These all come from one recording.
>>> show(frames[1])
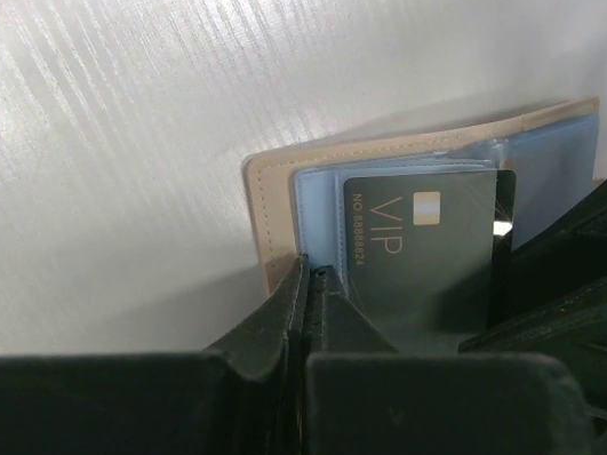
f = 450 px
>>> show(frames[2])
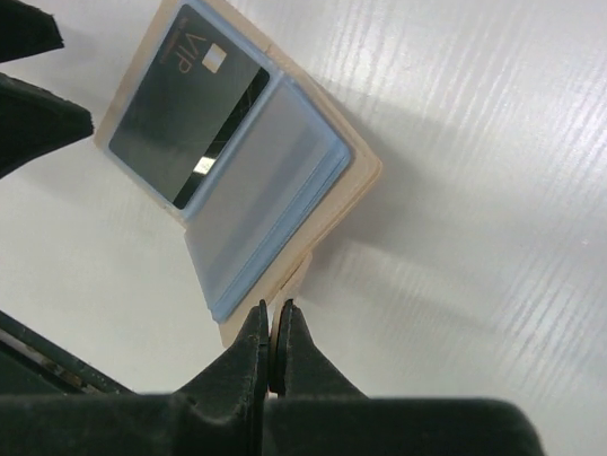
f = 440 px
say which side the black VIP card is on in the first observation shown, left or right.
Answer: right
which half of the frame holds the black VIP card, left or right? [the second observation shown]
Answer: left
